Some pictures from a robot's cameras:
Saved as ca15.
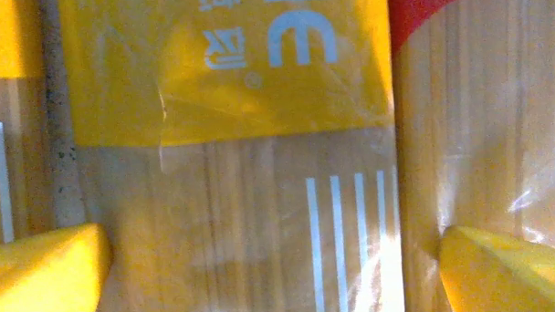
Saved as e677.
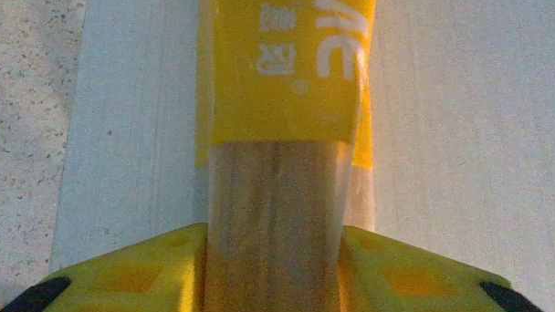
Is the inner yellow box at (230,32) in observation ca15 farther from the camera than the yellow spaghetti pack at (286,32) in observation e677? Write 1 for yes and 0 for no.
0

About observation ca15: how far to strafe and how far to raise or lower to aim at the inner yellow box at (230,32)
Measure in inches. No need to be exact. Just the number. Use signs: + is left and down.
(0, -2)

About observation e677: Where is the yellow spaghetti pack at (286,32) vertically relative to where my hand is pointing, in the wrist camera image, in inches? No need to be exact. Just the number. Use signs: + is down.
-2

